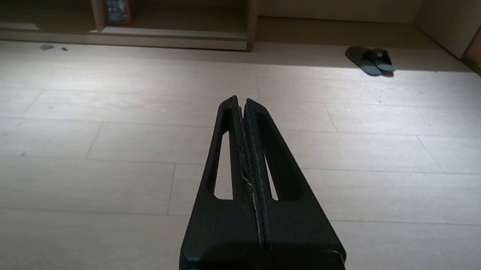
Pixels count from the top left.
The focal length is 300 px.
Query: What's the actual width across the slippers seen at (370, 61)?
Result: 0.22 meters
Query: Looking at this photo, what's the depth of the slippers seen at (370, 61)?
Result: 1.58 meters
